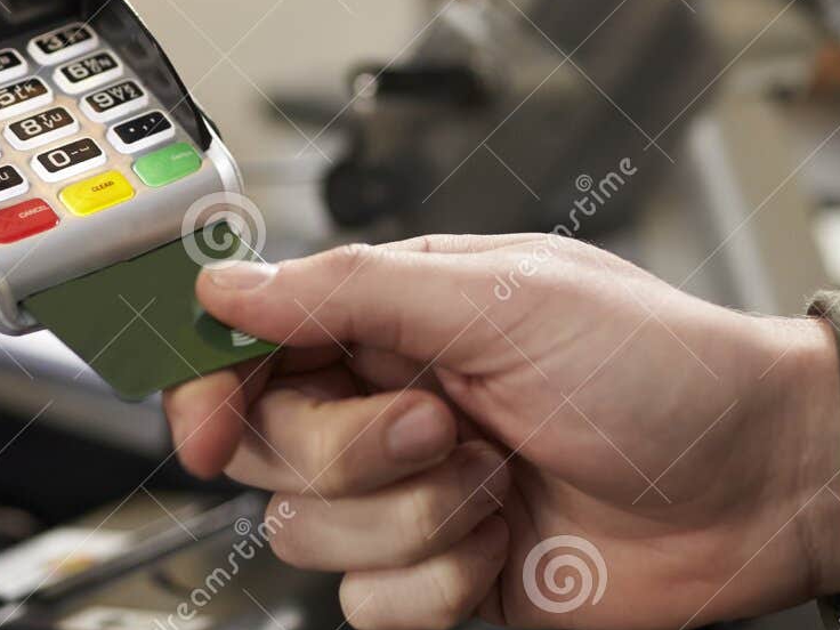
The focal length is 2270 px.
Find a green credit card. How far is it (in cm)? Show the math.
Location: (147, 318)
Edge pixels: (35, 318), (272, 345)
Size in pixels = sqrt((272 - 35)**2 + (345 - 318)**2) = 239 px
True size ~ 5.7 cm
Depth = focal length * true size / size in pixels = 2270 * 5.7 / 239 = 54.1 cm
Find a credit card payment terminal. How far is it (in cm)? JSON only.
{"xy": [8, 130], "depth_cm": 56.5}
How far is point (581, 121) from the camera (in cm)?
75.9
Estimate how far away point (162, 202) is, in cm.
56.3
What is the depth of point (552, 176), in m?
0.76
